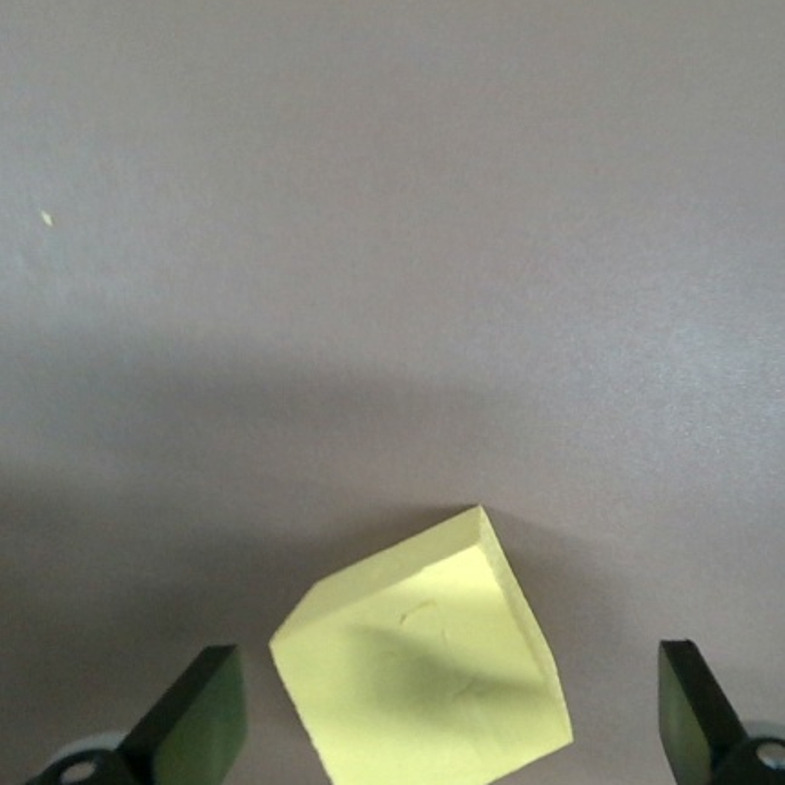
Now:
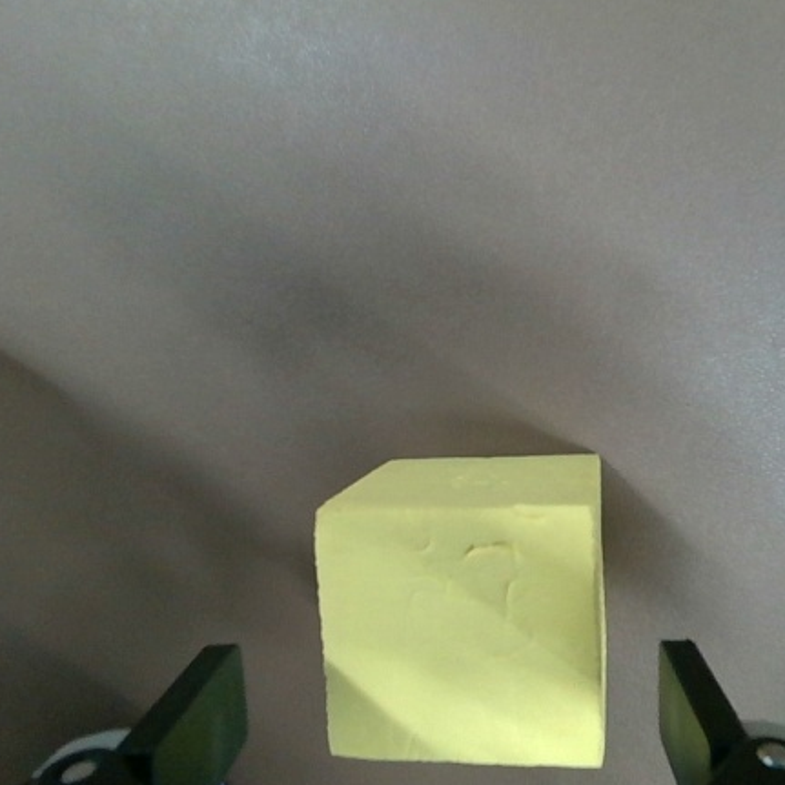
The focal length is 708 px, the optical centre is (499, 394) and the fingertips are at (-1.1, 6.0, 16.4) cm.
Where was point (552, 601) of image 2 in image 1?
[483, 629]
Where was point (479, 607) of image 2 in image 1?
[428, 660]
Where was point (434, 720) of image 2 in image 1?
[431, 768]
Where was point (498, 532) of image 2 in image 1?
[419, 596]
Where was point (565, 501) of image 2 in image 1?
[460, 549]
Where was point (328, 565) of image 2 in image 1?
[296, 685]
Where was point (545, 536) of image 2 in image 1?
[456, 582]
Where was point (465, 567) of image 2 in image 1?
[404, 634]
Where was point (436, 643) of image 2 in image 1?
[407, 705]
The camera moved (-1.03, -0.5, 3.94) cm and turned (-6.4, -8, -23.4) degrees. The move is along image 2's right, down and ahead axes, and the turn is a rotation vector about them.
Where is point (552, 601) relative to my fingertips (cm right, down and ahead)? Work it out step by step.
Same point in image 1: (483, 629)
Lens distortion: small
Corrected for the turn = (483, 629) rotated by (6.4, 8, 23.4) degrees = (505, 541)
Shift in y = 541 - 601 = -60 px
Pixels from centre = 541 - 394 = 147 px
Depth = (focal length × move down - pixels from centre × move ahead) / shift = (708 × (-0.5) - 147 × 3.94) / (-60) = (-354 - 579.18) / (-60) = -933.18 / (-60) = 15.6 cm
Right of the camera = (x - centre x) × depth / focal length = (552 - 499) × 15.6 / 708 = 1.2 cm
Down from the camera = (y - centre y) × depth / focal length = (601 - 394) × 15.6 / 708 = 4.6 cm
Offset = (right, down, depth) - fingertips = (1.2, 4.6, 15.6) - (-1.1, 6.0, 16.4) = (2.3, -1.4, -0.8) cm
Would closing now pinch that exact spot? maybe
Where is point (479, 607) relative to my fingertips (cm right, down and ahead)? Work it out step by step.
Same point in image 1: (428, 660)
Lens distortion: small
Corrected for the turn = (428, 660) rotated by (6.4, 8, 23.4) degrees = (445, 544)
Shift in y = 544 - 607 = -63 px
Pixels from centre = 544 - 394 = 150 px
Depth = (focal length × move down - pixels from centre × move ahead) / shift = (708 × (-0.5) - 150 × 3.94) / (-63) = (-354 - 591) / (-63) = -945 / (-63) = 15.0 cm
Right of the camera = (x - centre x) × depth / focal length = (479 - 499) × 15.0 / 708 = -0.4 cm
Down from the camera = (y - centre y) × depth / focal length = (607 - 394) × 15.0 / 708 = 4.5 cm
Offset = (right, down, depth) - fingertips = (-0.4, 4.5, 15.0) - (-1.1, 6.0, 16.4) = (0.7, -1.5, -1.4) cm
Would closing now pinch that exact spot? maybe
